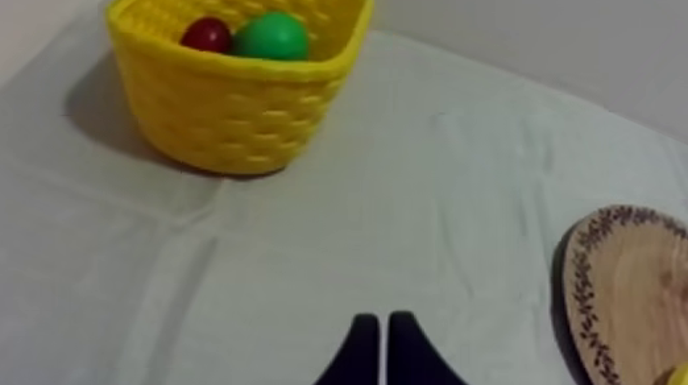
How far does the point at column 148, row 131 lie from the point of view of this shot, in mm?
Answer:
376
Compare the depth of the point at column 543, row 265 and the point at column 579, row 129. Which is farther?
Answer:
point at column 579, row 129
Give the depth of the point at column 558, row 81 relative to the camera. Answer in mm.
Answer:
642
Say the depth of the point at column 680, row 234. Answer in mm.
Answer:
443
